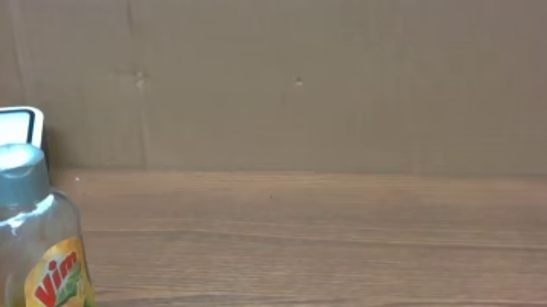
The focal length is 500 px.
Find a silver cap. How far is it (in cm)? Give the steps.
Position in the image: (14, 162)
Opposite edges: (11, 143), (20, 205)
Apparent size = √((20 - 11)² + (205 - 143)²) = 63 px
Real size ≈ 3.3 cm
Depth = focal length × real size / apparent size = 500 × 3.3 / 63 = 26.2 cm
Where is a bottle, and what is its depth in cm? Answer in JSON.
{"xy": [31, 243], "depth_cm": 26.2}
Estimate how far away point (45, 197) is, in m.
0.267
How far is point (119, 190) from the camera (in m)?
0.592
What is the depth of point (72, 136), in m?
0.642
